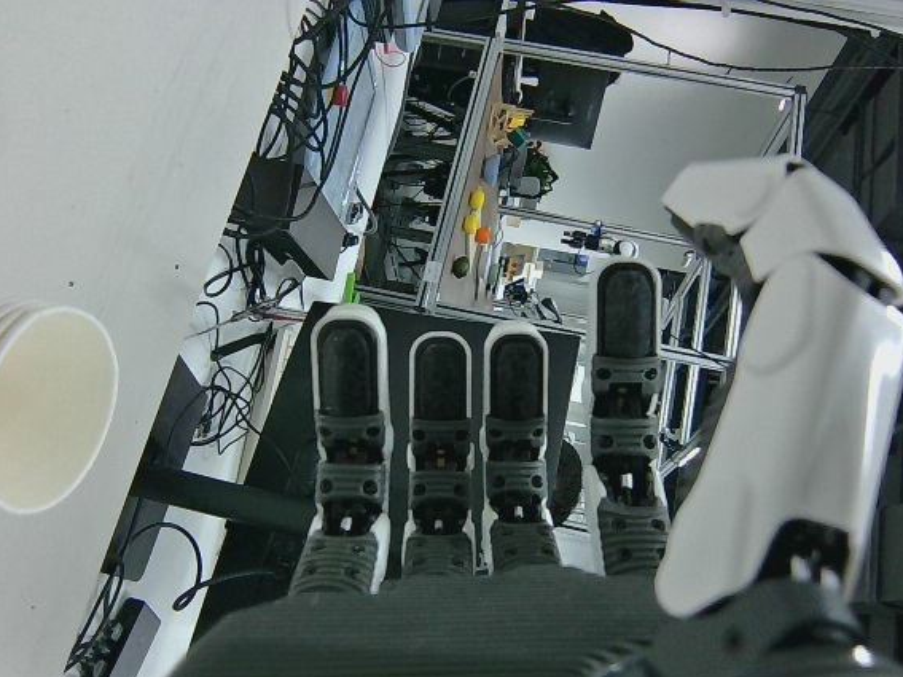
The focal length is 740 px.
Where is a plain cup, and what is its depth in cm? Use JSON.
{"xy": [31, 365], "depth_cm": 30.5}
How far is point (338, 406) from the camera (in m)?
0.190
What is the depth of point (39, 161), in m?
0.417
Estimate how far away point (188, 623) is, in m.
0.933
